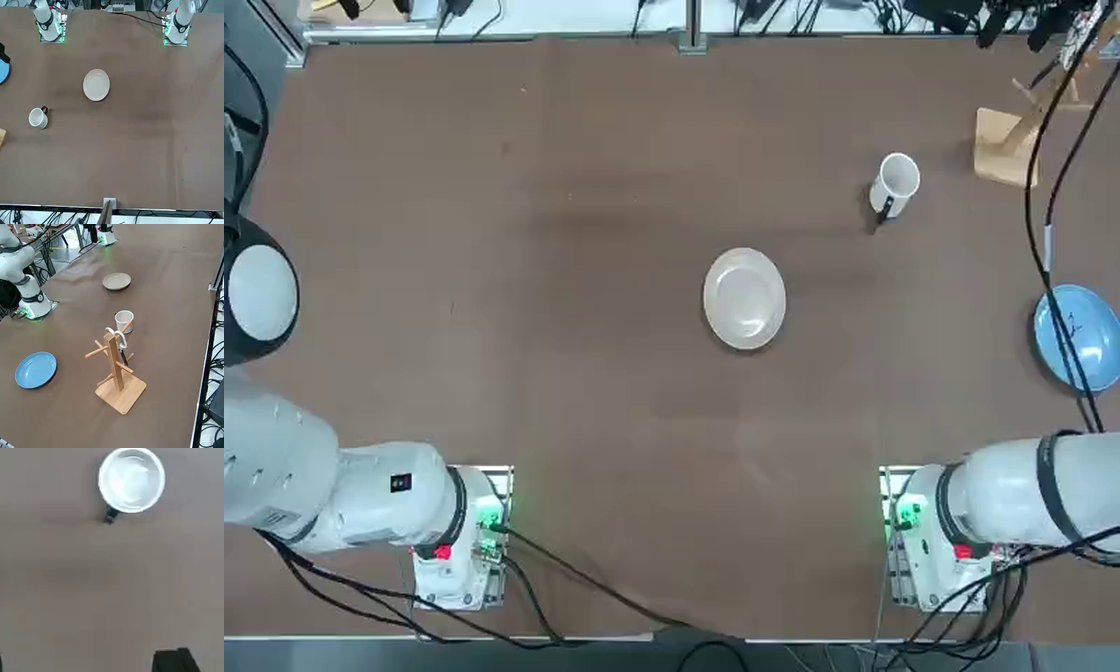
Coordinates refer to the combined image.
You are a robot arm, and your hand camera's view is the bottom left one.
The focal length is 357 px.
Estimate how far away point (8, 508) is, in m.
0.628
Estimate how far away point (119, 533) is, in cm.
61.5
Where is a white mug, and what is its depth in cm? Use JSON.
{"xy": [132, 479], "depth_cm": 57.0}
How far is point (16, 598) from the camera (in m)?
0.660
